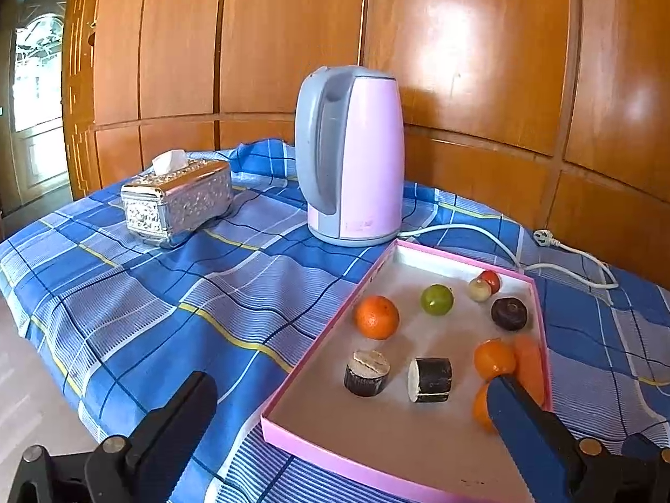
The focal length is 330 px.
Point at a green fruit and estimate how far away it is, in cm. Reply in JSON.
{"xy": [436, 299], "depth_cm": 31.8}
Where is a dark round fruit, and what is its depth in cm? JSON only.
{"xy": [508, 311], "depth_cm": 31.8}
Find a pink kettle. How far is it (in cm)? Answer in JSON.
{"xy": [349, 143], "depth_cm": 38.5}
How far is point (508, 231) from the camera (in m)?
0.528
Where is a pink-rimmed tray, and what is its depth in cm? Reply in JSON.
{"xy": [424, 453], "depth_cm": 19.9}
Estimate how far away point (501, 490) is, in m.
0.169
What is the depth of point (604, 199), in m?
0.464
